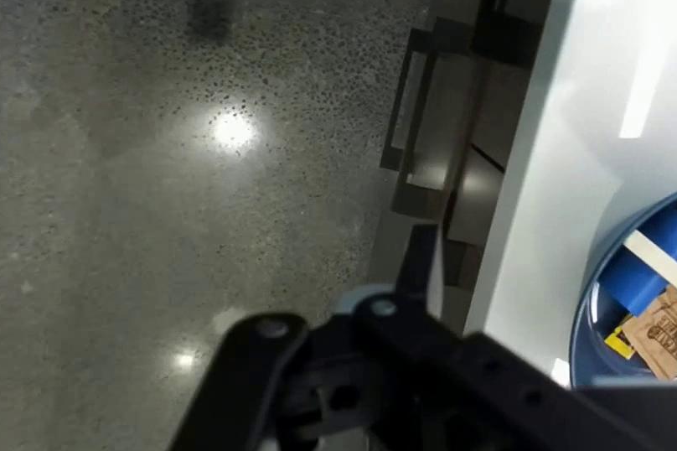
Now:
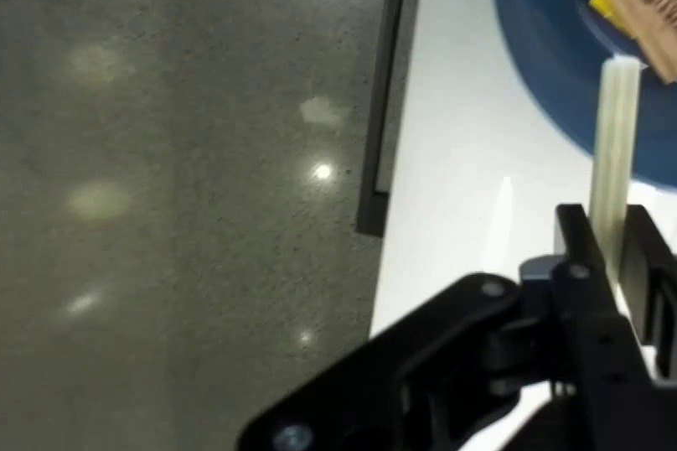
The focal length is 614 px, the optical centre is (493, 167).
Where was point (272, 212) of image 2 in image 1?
[169, 434]
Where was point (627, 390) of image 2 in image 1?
on the gripper
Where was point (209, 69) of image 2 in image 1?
[117, 284]
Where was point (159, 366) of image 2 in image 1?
out of view
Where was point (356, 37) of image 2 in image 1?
[280, 249]
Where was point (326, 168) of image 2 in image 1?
hidden
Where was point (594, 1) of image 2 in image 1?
[616, 338]
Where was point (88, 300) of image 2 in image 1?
out of view
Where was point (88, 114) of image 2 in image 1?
out of view
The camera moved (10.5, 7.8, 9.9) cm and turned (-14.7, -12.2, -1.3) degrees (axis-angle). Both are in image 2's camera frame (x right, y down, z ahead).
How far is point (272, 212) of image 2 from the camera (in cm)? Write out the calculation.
In image 1: (169, 434)
Lens distortion: small
Corrected for the turn = (169, 434) rotated by (14.7, 12.2, 1.3) degrees = (334, 244)
Disparity in x = 334 - 272 = 62 px
Pixels from centre = 334 - 493 = -159 px
Depth = (focal length * move right - pixels from centre * move ahead) / disparity = (614 * 10.5 - (-159) * 9.9) / 62 = (6447 - (-1574.1)) / 62 = 8021.1 / 62 = 129.4 cm
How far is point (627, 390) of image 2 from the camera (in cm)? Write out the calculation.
In image 1: it moves with the camera, so can't triangulate
Depth: about 8.5 cm
